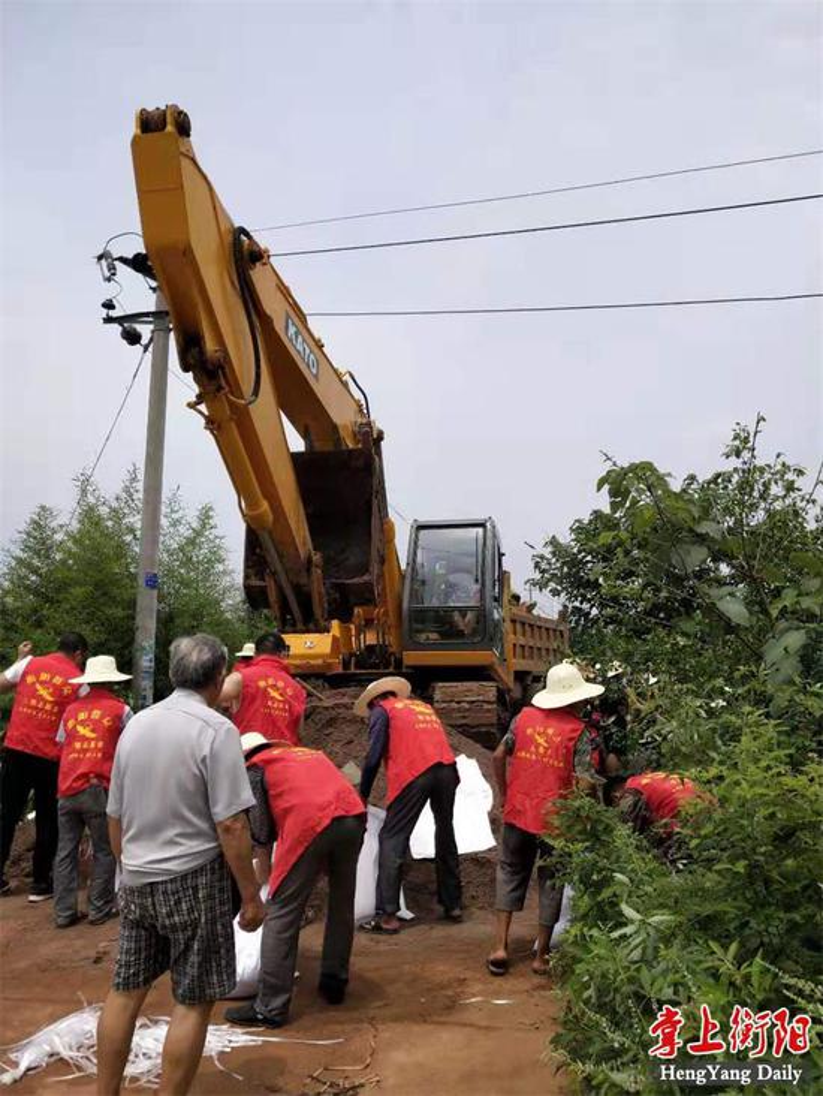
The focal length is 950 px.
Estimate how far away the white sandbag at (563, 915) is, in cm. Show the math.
Edge pixels: (570, 885), (554, 948)
Actual span ≈ 33.1 cm
Span in the image = sqrt((570 - 554)^2 + (948 - 885)^2) = 65 px
Depth = focal length * actual span / span in the image = 950 * 33.1 / 65 = 483.8 cm
